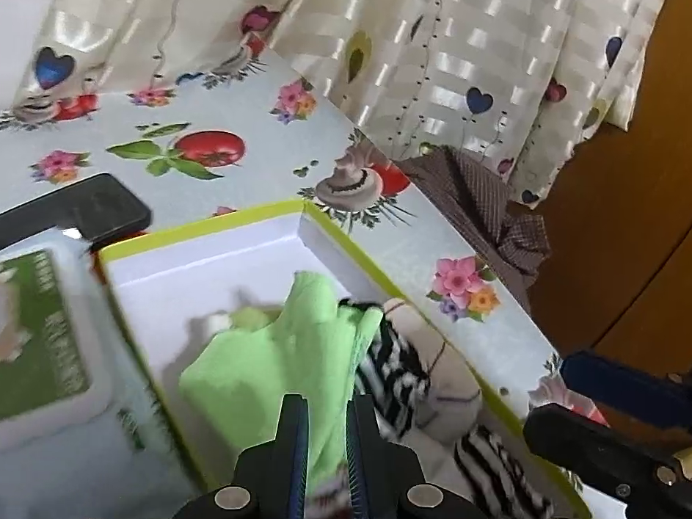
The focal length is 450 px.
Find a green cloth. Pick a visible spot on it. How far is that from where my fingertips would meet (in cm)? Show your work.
Where the fingertips would meet: at (321, 412), depth ≈ 13.1 cm
Green cloth: at (310, 353), depth ≈ 18.6 cm
Ahead = object depth − fingertip depth = 18.6 − 13.1 = 5.5 cm
Right of the fingertips ≈ -0.4 cm
Down from the fingertips ≈ -1.1 cm
Total distance = √(ahead² + right² + down²) = √(5.5² + (-0.4)² + (-1.1)²) = 5.6 cm
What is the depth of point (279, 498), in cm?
8.0
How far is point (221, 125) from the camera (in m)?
0.435
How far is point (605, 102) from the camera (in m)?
0.685
